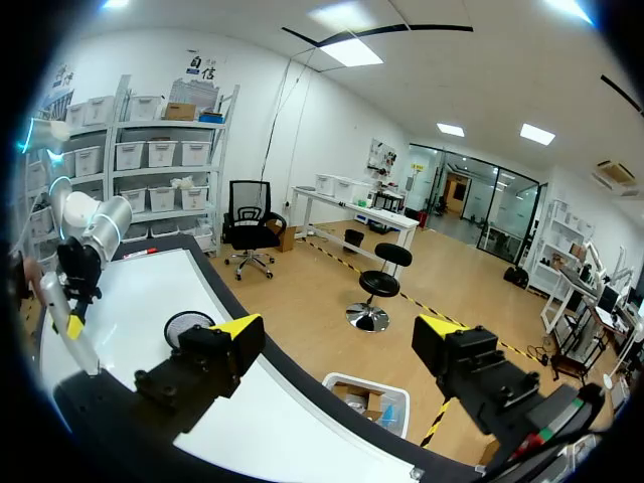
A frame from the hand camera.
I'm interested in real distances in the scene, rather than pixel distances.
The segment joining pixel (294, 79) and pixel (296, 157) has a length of 4.0 ft.
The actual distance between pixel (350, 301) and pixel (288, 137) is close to 7.6 ft.
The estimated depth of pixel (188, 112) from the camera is 4.4 ft.
